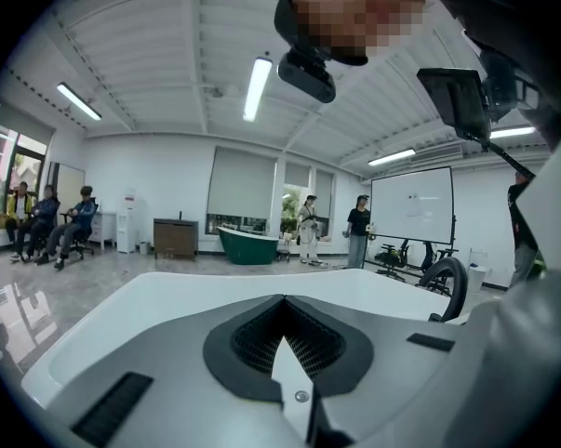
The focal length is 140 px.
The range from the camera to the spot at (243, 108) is 206.0 centimeters.
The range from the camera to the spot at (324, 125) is 233.5 centimeters.
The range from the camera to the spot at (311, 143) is 310.2 centimeters.
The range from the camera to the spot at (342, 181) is 408.6 centimeters.
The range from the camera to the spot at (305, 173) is 369.7 centimeters.
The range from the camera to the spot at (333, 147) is 311.5 centimeters.
